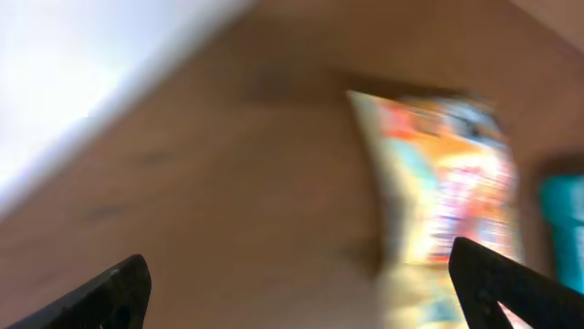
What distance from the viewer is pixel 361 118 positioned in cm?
29.2

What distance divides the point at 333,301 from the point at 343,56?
0.238 metres

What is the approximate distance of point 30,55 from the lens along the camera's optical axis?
0.338 metres

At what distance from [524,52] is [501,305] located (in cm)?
30.6

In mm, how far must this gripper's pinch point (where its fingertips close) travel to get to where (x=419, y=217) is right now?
190

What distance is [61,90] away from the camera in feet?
1.066

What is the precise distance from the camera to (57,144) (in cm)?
32.2

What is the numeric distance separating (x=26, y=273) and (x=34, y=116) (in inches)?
6.38

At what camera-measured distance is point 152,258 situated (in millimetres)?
289

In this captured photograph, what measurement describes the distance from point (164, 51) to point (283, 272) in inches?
10.54

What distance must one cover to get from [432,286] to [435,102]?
0.164m

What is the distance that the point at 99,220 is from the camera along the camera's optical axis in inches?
11.88

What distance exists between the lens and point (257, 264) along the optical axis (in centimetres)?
27.7

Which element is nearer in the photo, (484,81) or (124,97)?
(484,81)

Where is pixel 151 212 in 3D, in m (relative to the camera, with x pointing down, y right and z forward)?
(0.050, -0.139, 0.298)

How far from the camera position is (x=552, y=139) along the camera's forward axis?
264mm

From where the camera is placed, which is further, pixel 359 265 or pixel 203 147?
pixel 203 147

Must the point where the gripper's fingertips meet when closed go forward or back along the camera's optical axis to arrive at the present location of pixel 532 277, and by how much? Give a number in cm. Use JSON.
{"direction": "back", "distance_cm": 2.5}

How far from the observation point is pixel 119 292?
0.079 m

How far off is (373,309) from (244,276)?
12.0 cm

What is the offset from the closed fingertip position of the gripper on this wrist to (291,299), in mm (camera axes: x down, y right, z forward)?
(88, 2, 173)

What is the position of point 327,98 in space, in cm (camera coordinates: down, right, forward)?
(-6.6, 3.8, 30.0)

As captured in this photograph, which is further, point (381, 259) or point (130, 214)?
point (130, 214)

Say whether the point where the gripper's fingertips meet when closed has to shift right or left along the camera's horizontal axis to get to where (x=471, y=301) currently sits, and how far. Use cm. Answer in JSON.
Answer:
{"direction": "right", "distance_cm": 5.3}

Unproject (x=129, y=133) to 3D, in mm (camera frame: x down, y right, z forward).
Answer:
(-32, -172, 317)
